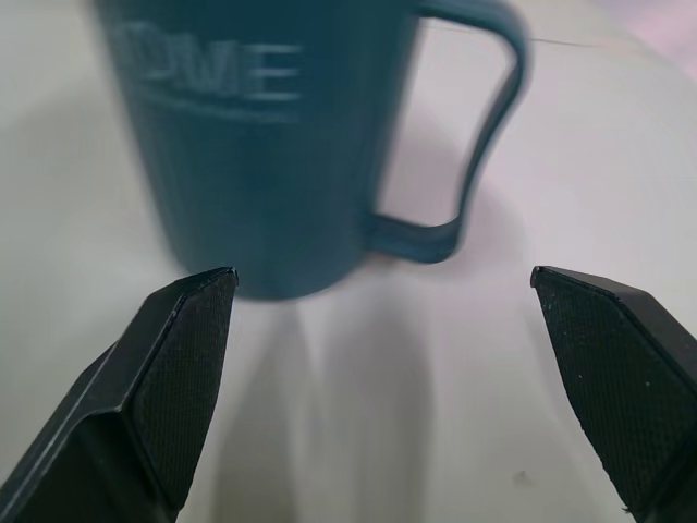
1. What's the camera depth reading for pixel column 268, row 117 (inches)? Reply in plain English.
The picture puts pixel column 268, row 117 at a depth of 3.3 inches.
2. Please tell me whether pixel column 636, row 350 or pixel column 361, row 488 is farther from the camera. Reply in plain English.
Between pixel column 636, row 350 and pixel column 361, row 488, the greater distance from the camera belongs to pixel column 361, row 488.
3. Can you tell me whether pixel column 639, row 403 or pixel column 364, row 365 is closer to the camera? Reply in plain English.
Between pixel column 364, row 365 and pixel column 639, row 403, the nearer to the camera turns out to be pixel column 639, row 403.
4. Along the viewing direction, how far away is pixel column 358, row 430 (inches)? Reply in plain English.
The range from the camera to pixel column 358, row 430 is 4.3 inches.
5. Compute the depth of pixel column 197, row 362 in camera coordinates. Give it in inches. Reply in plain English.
The z-distance from the camera to pixel column 197, row 362 is 3.0 inches.
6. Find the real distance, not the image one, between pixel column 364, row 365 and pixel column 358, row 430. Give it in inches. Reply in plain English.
distance from pixel column 364, row 365 to pixel column 358, row 430 is roughly 0.7 inches
